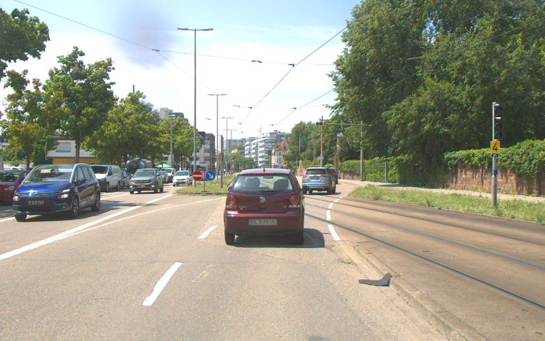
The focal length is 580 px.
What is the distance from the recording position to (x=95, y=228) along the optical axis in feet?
47.7

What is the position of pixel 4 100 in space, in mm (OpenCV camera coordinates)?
(-16087, -3963, 34216)

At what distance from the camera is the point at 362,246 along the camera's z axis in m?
10.8

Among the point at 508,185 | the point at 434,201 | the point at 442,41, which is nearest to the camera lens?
the point at 434,201

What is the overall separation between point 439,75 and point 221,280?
38204 mm

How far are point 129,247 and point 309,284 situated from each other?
15.9 feet

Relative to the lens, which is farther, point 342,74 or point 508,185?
point 342,74

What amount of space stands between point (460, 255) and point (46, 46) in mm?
20178

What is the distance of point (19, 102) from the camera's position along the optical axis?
33.5 metres

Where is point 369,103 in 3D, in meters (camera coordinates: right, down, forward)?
(8.13, -5.34, 48.69)

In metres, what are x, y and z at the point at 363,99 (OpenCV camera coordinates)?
(7.41, -5.55, 47.77)

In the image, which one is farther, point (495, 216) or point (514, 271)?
point (495, 216)

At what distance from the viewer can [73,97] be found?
4379cm

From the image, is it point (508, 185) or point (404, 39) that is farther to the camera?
point (404, 39)

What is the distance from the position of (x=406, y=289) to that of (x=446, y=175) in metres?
36.7

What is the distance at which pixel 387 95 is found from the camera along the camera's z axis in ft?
173

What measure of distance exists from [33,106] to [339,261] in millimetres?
29365

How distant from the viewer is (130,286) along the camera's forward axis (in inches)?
295

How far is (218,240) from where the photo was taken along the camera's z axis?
12244 millimetres

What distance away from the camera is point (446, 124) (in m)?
41.6

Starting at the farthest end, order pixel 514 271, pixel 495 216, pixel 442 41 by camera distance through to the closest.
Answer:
pixel 442 41, pixel 495 216, pixel 514 271

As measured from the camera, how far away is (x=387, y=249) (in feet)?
34.6

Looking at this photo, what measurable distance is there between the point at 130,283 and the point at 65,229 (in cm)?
745
